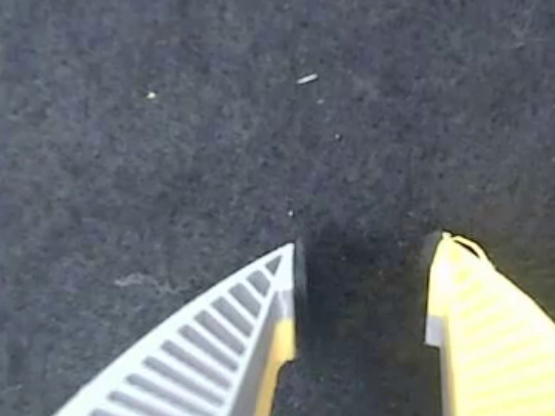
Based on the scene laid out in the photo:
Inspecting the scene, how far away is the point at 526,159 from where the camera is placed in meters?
0.116

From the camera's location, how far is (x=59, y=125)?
129 millimetres

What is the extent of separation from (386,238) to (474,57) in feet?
0.114

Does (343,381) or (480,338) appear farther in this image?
(343,381)

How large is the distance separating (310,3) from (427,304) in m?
0.057

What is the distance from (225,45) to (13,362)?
0.242 ft

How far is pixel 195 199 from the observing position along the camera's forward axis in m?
0.128

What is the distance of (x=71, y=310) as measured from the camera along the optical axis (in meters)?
0.137

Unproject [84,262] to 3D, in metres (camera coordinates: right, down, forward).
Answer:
(-0.035, 0.010, 0.134)

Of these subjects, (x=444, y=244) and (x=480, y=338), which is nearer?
(x=480, y=338)

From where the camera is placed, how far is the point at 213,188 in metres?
0.127

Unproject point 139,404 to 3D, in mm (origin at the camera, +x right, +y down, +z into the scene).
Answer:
(-17, 24, 92)

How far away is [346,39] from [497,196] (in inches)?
1.47

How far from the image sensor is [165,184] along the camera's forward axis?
0.128 meters

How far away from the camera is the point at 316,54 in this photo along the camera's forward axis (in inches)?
4.63

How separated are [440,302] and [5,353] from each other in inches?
3.32

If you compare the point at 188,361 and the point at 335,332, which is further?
the point at 335,332

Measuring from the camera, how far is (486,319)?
0.103 m

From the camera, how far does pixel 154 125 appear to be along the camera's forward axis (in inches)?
4.94

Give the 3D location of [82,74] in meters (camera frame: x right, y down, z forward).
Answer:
(-0.034, -0.023, 0.126)
